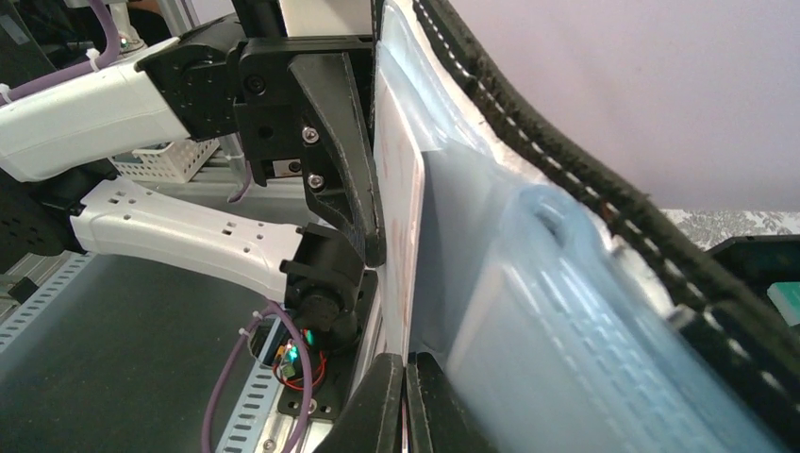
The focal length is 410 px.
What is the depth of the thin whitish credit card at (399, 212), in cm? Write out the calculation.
Actual size ≈ 5.5 cm
Opposite edges: (397, 98), (403, 361)
Size in the image = √((403 − 397)² + (361 − 98)²) = 263 px
Distance = focal length × actual size / size in the image = 410 × 5.5 / 263 = 8.6 cm
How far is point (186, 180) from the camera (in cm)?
75.1
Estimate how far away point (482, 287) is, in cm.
7.2
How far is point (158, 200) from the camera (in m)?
0.377
